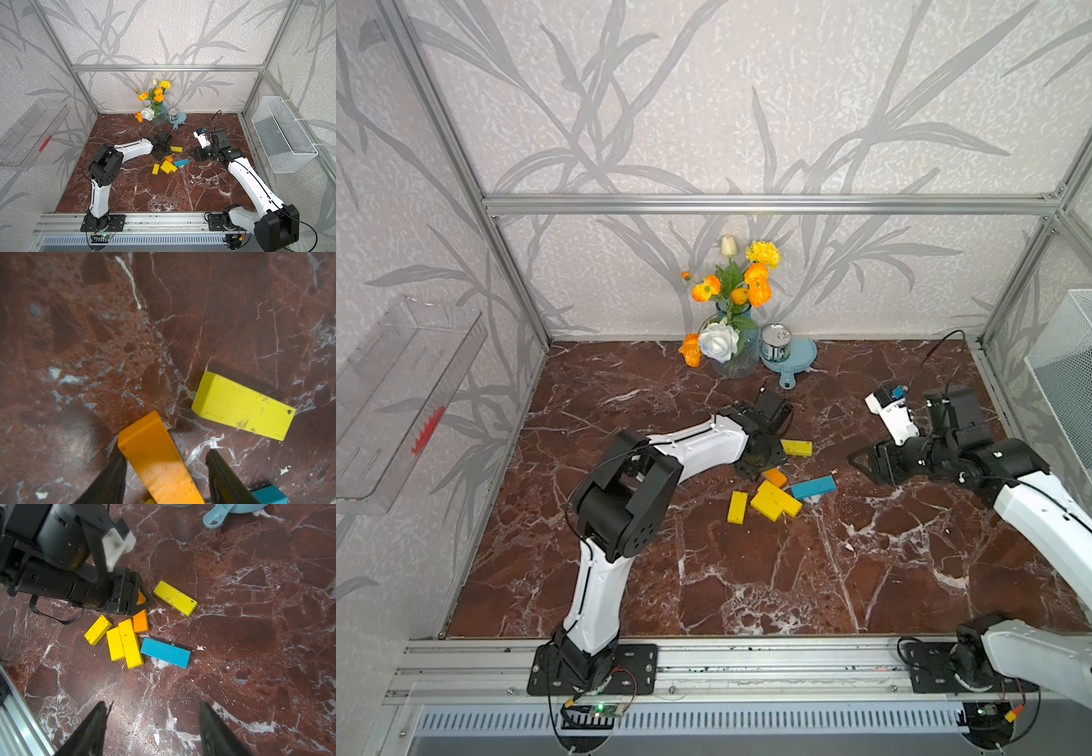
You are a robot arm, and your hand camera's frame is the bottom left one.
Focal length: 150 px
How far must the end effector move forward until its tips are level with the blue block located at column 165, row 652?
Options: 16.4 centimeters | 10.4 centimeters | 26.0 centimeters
16.4 centimeters
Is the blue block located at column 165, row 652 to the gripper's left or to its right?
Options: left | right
right
